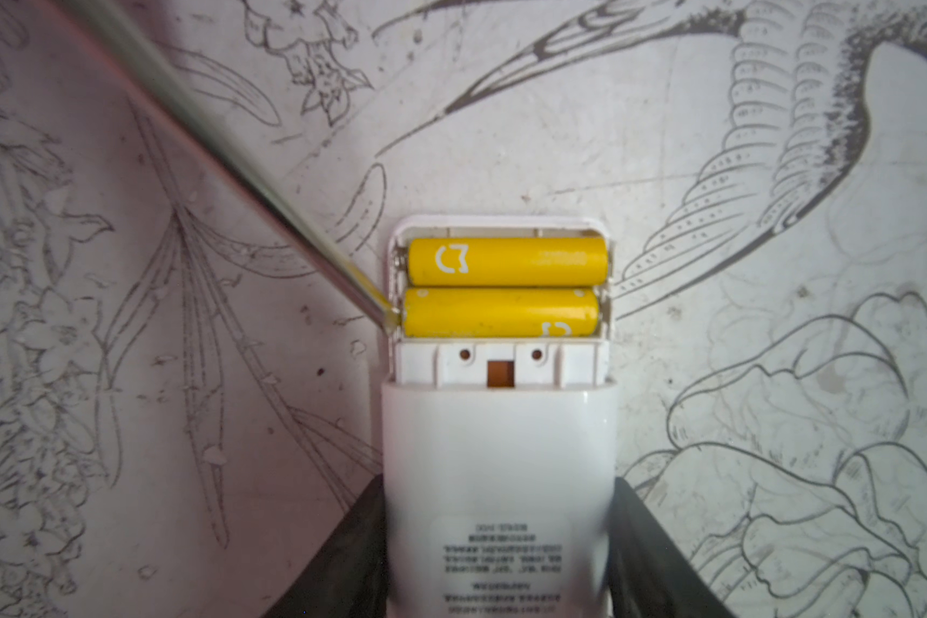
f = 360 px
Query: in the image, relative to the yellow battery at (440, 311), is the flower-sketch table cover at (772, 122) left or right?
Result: right
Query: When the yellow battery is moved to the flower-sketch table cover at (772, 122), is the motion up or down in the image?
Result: up
